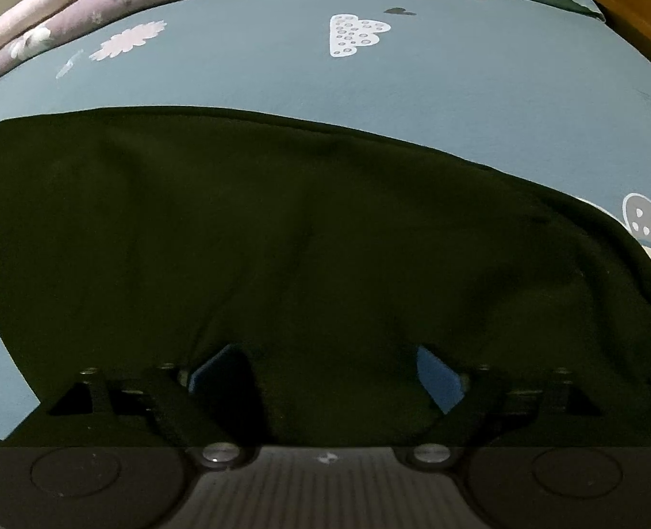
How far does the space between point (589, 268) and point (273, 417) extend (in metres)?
0.172

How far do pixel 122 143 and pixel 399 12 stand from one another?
0.372 meters

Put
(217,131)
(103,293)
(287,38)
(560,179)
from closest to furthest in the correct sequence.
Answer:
(103,293)
(560,179)
(217,131)
(287,38)

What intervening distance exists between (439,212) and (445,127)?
91mm

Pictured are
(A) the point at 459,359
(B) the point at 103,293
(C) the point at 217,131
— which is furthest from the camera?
(C) the point at 217,131

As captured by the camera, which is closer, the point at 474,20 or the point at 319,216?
the point at 319,216

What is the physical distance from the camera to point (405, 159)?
0.210m

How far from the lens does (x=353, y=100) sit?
259 mm

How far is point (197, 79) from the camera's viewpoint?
0.309 metres

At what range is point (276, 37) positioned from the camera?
1.142ft

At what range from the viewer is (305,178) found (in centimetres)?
21.0

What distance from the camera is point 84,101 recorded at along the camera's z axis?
13.18 inches

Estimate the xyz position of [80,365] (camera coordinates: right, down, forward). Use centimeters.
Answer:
(-13.3, 5.4, 15.4)

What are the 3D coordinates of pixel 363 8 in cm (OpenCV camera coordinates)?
(4.9, -34.4, 39.0)

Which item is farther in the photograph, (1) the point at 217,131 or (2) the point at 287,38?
(2) the point at 287,38

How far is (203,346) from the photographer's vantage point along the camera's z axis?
15.9cm

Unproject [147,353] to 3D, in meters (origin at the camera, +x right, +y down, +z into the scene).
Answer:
(-0.089, 0.044, 0.159)

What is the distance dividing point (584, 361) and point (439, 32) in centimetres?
37.8

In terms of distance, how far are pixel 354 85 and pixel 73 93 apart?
0.392m

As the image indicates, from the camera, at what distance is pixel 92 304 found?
0.178m

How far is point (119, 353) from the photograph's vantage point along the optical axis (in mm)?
159

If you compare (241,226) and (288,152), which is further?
(288,152)

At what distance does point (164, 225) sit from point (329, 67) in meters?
0.206
